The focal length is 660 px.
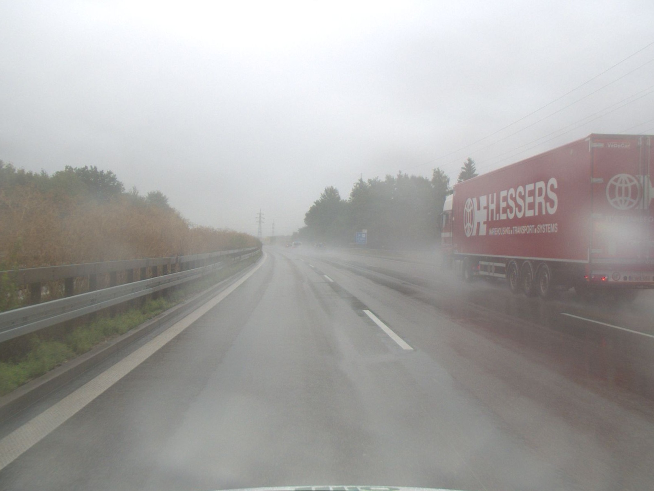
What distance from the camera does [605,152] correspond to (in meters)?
14.9

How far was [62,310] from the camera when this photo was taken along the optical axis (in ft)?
29.2

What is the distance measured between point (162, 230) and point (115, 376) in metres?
11.9

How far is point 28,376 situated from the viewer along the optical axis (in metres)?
6.75

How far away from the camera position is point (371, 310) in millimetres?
15377

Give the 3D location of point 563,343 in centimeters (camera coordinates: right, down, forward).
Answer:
(532, 209, 1498)

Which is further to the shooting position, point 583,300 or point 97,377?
point 583,300

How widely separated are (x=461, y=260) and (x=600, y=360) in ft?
43.5

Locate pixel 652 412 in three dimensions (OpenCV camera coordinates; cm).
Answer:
(298, 145, 612)

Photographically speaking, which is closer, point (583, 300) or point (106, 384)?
point (106, 384)

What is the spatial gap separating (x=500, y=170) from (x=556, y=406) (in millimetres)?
17120

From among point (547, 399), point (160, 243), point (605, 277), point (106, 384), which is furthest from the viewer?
point (160, 243)

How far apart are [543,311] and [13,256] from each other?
1120 cm

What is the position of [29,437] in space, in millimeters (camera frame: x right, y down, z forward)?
(-2382, 1466, 5244)

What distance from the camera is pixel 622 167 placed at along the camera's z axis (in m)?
14.7

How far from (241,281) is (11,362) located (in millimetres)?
20551

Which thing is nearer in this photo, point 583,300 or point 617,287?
point 617,287

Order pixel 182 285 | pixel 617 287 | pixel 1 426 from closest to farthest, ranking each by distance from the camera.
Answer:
pixel 1 426 → pixel 617 287 → pixel 182 285

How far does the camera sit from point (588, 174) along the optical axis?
1603 cm

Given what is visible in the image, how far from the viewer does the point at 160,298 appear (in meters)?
15.2

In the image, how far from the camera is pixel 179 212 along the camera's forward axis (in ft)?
81.3

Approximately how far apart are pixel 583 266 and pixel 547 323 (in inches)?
57.3

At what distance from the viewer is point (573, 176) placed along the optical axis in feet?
49.4
